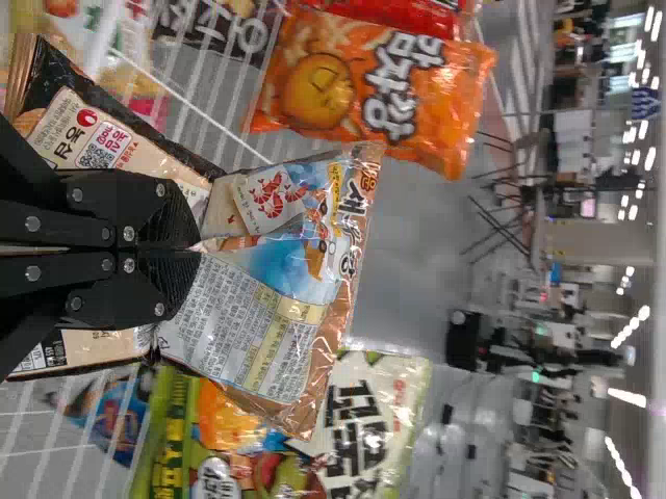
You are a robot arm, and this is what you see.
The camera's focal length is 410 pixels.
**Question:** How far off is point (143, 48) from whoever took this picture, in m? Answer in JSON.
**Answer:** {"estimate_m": 0.563}

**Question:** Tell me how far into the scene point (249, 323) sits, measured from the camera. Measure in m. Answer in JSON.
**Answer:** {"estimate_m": 0.175}

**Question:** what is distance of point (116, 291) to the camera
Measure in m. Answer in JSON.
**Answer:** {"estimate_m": 0.127}

